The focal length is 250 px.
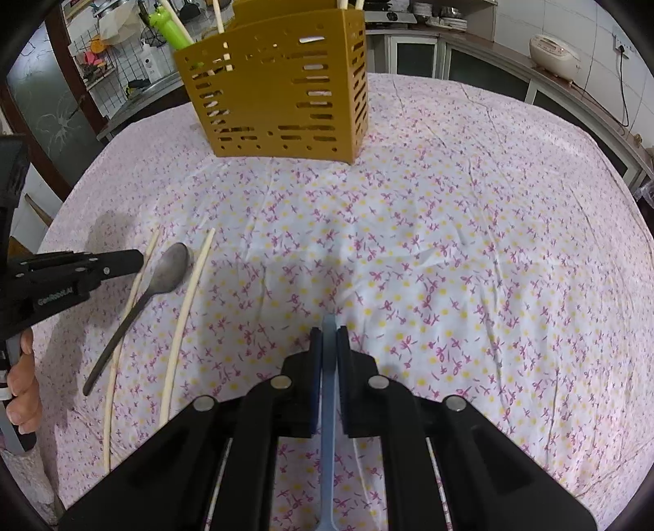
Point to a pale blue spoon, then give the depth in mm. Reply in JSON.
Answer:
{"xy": [329, 409], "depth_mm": 104}

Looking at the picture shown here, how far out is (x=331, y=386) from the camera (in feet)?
0.364

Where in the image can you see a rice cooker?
[554,51]

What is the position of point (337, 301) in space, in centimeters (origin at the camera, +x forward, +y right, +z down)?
(14.0, 0.5, 1.8)

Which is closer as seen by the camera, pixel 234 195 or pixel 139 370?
pixel 139 370

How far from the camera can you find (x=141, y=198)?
0.711ft

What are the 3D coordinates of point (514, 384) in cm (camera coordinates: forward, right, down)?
(10.1, 10.5, 6.5)

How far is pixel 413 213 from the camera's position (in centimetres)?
16.4

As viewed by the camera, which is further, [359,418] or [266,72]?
[266,72]

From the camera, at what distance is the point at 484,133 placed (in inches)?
8.23

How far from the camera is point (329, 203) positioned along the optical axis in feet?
0.579

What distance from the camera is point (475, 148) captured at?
196 mm

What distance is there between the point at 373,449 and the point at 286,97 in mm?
233

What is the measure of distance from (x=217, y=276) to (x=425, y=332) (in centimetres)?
13.2

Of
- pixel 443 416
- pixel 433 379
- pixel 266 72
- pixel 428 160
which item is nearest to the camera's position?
pixel 443 416

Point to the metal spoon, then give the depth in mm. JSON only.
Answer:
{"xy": [164, 278], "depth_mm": 154}

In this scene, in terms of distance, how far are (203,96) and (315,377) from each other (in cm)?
23.6

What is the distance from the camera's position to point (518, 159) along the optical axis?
7.37 inches

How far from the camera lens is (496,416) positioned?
0.095m

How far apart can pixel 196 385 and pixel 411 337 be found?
0.415ft
